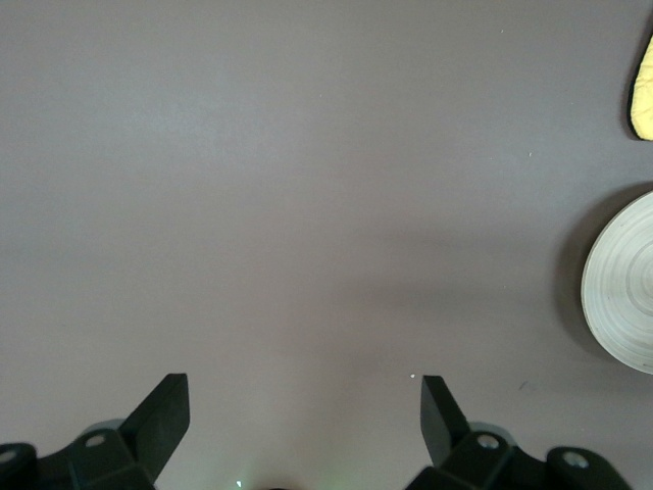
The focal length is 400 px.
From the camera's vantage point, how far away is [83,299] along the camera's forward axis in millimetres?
628

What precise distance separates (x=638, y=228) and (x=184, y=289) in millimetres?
701

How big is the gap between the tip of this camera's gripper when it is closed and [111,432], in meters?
0.075

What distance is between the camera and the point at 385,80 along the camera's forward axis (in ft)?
1.861

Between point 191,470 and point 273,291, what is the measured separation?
0.361 m

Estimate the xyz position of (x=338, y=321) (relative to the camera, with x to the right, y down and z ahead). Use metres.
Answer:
(0.014, 0.115, 0.636)

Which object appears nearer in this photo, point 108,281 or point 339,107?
point 339,107

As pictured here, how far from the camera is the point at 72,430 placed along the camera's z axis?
0.671m

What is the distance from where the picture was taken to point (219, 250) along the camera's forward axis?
614 millimetres

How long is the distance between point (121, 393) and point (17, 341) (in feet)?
0.609

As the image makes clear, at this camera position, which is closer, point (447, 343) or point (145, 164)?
point (145, 164)

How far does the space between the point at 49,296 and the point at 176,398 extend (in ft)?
2.056

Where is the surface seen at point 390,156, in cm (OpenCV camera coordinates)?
(9.0, -13.8, 58.7)

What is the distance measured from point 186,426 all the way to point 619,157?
692 mm

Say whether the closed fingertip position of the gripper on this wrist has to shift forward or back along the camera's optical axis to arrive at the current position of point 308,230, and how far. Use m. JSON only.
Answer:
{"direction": "forward", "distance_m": 0.444}

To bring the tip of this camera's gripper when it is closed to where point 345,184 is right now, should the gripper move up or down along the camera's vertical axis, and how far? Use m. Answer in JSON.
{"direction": "up", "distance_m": 0.160}

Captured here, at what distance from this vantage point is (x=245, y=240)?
611 millimetres

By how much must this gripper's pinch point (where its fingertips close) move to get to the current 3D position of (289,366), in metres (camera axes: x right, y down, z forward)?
(-0.056, 0.131, 0.487)

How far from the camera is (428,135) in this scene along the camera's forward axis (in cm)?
58.2

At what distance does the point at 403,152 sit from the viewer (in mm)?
587

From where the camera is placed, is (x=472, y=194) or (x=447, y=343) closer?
(x=472, y=194)

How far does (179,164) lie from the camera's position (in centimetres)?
58.9

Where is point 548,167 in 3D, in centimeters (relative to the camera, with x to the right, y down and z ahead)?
(33.0, -12.3, 59.3)

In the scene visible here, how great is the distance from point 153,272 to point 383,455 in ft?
1.623

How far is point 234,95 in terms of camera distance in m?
0.571
